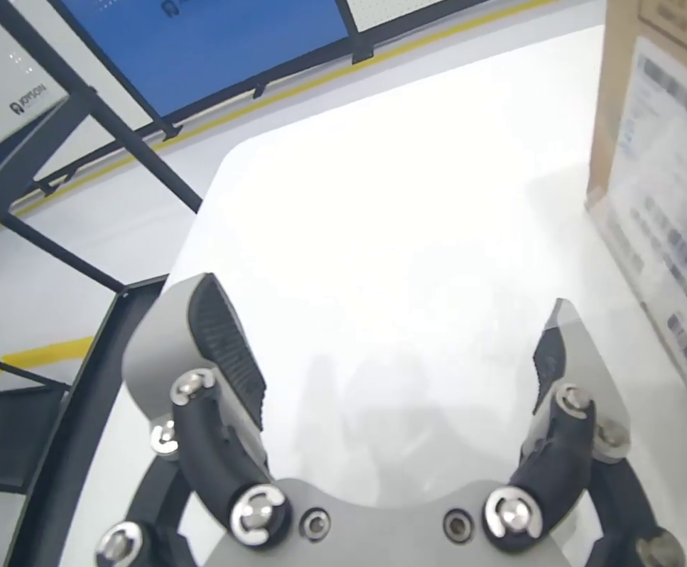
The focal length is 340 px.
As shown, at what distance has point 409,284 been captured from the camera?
20.2 cm

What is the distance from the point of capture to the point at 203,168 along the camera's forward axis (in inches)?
78.92

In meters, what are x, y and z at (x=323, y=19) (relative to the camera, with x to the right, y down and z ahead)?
(-0.120, -1.492, 1.905)

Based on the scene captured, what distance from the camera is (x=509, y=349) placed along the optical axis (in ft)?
0.51

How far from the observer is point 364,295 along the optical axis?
8.35 inches

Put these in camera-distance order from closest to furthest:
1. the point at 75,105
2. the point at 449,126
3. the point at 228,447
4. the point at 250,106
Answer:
1. the point at 228,447
2. the point at 449,126
3. the point at 75,105
4. the point at 250,106

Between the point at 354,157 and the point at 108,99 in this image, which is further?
the point at 108,99

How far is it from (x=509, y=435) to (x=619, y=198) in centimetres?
11.4

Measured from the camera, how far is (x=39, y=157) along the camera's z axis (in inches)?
15.09

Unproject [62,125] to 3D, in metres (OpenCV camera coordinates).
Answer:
(-0.324, -0.182, 0.411)

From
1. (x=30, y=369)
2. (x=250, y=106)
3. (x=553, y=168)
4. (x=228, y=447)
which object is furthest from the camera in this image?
(x=250, y=106)

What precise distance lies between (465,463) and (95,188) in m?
3.07

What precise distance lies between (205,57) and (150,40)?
30.5 cm

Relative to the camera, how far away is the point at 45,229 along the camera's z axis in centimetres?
247.3

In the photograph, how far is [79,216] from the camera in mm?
2347

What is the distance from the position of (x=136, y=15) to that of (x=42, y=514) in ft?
7.88

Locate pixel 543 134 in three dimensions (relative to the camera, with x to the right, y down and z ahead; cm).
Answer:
(13.9, -10.5, 22.2)

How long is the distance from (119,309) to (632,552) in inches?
36.70

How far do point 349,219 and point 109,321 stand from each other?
0.74 m

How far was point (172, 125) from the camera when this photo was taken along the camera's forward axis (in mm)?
2506

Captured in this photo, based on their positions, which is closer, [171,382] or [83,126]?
[171,382]

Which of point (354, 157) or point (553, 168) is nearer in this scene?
point (553, 168)

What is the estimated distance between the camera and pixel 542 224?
184 mm
